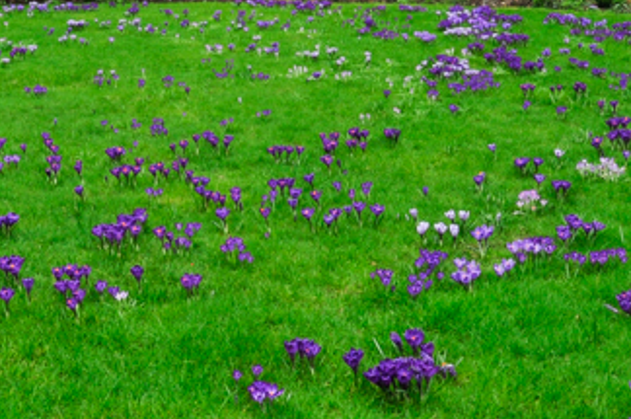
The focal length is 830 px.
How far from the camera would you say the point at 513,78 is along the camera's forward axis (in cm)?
1044

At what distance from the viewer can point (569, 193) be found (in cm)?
667

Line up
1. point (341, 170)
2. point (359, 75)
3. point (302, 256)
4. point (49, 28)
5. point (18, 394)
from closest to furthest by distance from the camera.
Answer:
point (18, 394) → point (302, 256) → point (341, 170) → point (359, 75) → point (49, 28)

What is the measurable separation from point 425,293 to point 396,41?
8033 millimetres

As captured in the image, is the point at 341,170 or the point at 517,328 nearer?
the point at 517,328

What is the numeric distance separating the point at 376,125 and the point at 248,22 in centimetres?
623

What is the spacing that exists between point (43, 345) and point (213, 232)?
183 centimetres

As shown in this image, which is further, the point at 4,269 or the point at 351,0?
the point at 351,0

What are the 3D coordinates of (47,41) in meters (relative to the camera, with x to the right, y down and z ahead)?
(-4.02, -2.51, 12.12)

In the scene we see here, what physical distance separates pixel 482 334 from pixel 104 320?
2.02 meters

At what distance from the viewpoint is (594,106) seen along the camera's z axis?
30.3 feet

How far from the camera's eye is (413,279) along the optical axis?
4.97 metres

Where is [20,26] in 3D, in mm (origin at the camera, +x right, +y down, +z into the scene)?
(-4902, -3040, 13354)

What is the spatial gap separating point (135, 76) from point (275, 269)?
5698 millimetres

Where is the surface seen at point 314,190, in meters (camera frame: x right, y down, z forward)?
(-0.02, -0.15, 6.43)

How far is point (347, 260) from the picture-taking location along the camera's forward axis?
5.42 metres

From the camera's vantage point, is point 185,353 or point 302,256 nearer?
point 185,353

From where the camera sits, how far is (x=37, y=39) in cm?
1224

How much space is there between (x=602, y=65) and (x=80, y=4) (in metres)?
10.5

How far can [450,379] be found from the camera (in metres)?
4.12

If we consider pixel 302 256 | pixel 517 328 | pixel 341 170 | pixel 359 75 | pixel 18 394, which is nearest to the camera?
pixel 18 394

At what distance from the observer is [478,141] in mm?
7981

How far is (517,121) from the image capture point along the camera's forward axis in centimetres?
864
